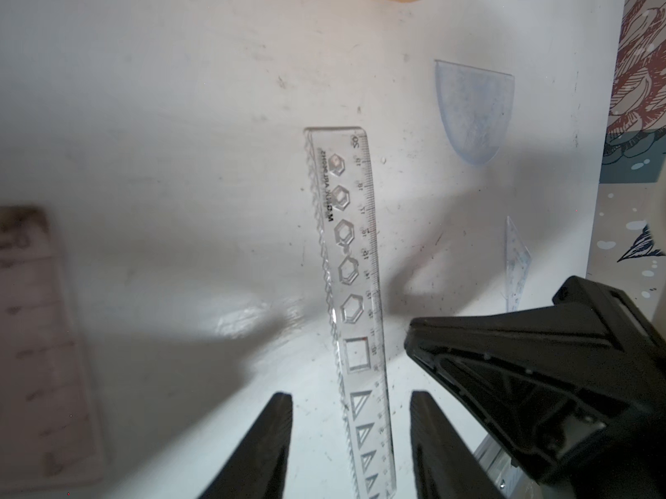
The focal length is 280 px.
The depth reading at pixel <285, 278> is 0.111 m.
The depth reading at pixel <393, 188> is 0.139 m.
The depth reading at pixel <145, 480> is 0.092 m.
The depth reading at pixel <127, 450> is 0.088 m.
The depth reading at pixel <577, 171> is 0.360 m.
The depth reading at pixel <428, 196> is 0.158 m.
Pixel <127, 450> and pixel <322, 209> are 0.094 m apart.
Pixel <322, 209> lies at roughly 0.114 m from the camera.
